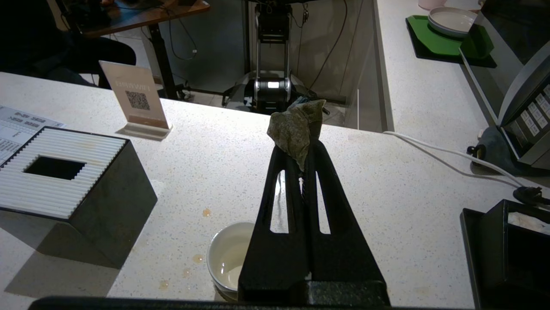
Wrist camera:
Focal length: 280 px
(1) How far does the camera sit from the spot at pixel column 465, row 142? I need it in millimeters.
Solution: Roughly 592 millimetres from the viewpoint.
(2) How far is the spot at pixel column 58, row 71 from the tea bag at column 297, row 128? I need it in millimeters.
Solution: 1321 millimetres or so.
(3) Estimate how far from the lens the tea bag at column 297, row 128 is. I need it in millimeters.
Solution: Around 130 millimetres.
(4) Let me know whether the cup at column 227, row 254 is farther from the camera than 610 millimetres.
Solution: no
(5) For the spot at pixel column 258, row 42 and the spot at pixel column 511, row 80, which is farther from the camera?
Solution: The spot at pixel column 258, row 42, it's more distant.
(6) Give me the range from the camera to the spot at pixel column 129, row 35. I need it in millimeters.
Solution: Roughly 1945 millimetres.
